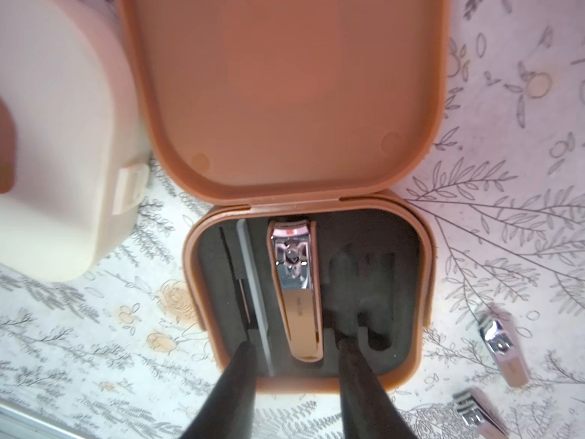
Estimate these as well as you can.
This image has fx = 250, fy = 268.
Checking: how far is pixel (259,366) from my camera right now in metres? about 0.136 m
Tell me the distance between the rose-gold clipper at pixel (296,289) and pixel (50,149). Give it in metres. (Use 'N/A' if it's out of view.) about 0.104 m
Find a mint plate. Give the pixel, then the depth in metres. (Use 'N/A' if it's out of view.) N/A
